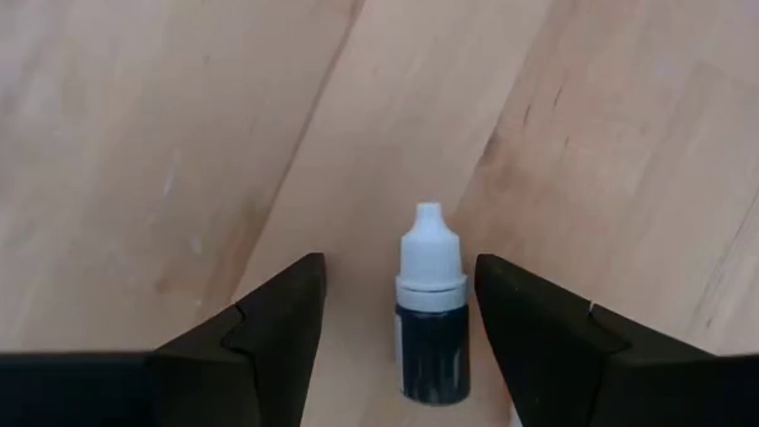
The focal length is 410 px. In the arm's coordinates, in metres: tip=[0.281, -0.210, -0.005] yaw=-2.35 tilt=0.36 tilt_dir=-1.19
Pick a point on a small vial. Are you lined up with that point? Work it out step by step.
Small vial: pixel (430, 280)
Where the gripper would land: (403, 275)
Gap right in the image ≈ 0.004 m
Gap up in the image ≈ 0.002 m
Image right, in the arm's axes = (cos(yaw), sin(yaw)) = (cos(-2.35), sin(-2.35)) = (-0.703, -0.711)
Image up, in the arm's axes = (-sin(yaw), cos(yaw)) = (0.711, -0.703)
Move = gap right × image right + gap up × image up = 0.004 × (-0.703, -0.711) + 0.002 × (0.711, -0.703) = (-0.001, -0.004) m
New position = tip + move = (0.281, -0.210) + (-0.001, -0.004) = (0.280, -0.214) m
Length of the move = √((-0.001)² + (-0.004)²) = 0.004 m
Lined up (within 0.02 m)? 0.004 < 0.02, so yes
